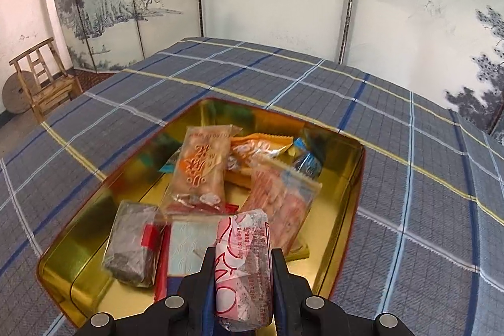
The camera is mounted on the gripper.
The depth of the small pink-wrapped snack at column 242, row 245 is 11.0 cm.
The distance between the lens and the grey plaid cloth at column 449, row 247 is 18.3 cm.
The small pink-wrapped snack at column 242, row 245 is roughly 2.5 cm across.
